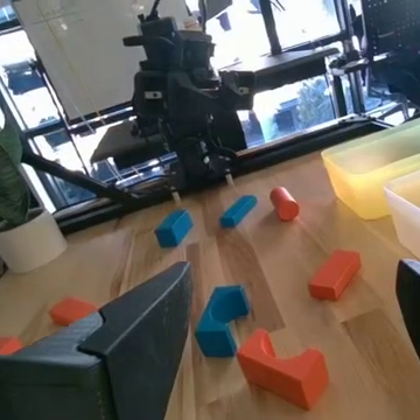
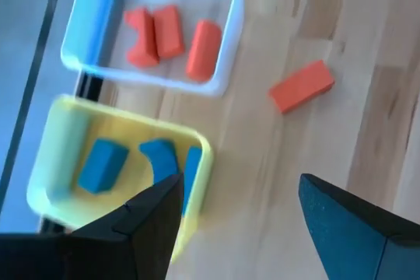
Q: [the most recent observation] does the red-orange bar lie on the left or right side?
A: right
